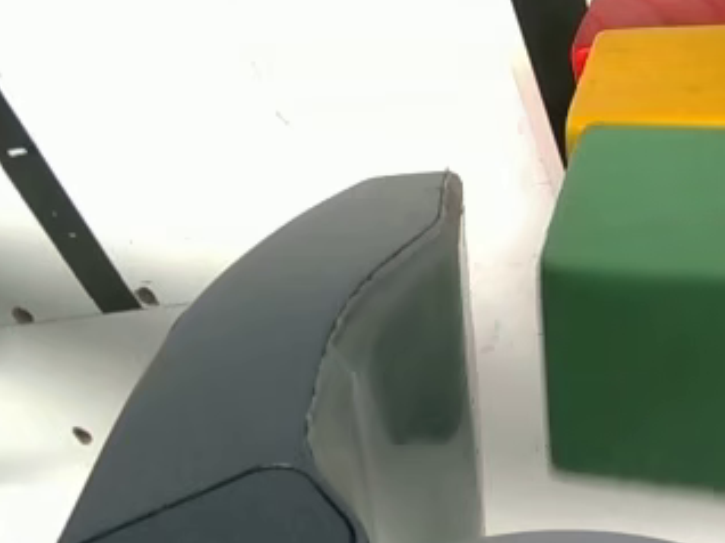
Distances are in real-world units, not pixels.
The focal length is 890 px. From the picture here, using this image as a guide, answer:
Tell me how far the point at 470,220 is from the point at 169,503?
0.194 metres

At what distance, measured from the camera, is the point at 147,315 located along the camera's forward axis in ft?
1.105

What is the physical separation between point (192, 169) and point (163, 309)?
0.067 m

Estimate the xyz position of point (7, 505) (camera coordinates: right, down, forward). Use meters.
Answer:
(-0.176, 0.117, 0.464)

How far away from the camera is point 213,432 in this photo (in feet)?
0.265

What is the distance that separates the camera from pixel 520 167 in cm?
24.3

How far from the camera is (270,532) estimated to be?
0.231ft

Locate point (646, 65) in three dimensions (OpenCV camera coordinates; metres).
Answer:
(0.051, -0.037, 0.154)

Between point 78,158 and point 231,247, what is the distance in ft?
0.188

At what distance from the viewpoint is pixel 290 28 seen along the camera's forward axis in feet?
0.798

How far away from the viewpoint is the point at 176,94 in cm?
27.1

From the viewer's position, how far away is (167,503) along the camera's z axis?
0.075 meters

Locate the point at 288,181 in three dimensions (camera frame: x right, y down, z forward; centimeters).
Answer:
(-2.2, -2.7, 27.6)

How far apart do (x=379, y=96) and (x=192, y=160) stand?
70 millimetres

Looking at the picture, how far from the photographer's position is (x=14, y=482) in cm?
44.7

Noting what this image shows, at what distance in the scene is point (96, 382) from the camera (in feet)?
1.223
